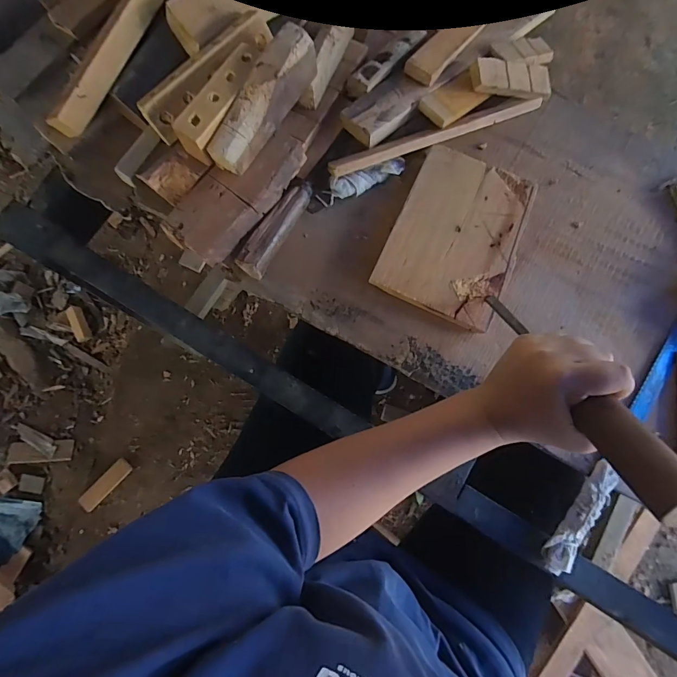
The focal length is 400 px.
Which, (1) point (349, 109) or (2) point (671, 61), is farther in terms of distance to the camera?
(2) point (671, 61)

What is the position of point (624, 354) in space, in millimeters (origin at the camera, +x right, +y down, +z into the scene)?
(313, 17, 436)

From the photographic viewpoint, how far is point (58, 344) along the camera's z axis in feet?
3.85

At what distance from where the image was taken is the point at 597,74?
1387mm

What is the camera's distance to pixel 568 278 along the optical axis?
0.46 metres

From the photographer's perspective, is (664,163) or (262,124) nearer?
(262,124)

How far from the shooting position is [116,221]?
122.9cm

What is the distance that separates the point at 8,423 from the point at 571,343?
1375 millimetres

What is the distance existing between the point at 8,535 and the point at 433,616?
116.9 cm

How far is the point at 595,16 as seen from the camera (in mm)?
1503

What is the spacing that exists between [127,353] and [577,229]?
1116 mm

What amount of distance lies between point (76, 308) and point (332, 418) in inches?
42.85

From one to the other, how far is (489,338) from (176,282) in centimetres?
99.2

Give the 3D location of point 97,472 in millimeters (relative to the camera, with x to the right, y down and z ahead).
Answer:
(-636, 353, 1054)

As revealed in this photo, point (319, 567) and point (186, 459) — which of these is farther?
point (186, 459)

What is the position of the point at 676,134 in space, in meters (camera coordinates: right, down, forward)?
(1.134, -0.683, 1.339)

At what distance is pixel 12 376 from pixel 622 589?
144.1 centimetres

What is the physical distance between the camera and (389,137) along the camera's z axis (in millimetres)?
481

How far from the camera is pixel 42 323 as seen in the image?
1.19 m

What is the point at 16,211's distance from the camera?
18.65 inches

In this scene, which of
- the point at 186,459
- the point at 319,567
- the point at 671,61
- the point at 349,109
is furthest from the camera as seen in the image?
the point at 671,61

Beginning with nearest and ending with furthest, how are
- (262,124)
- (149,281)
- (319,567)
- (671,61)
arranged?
(319,567) → (262,124) → (149,281) → (671,61)

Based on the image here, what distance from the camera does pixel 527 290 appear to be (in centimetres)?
45.5
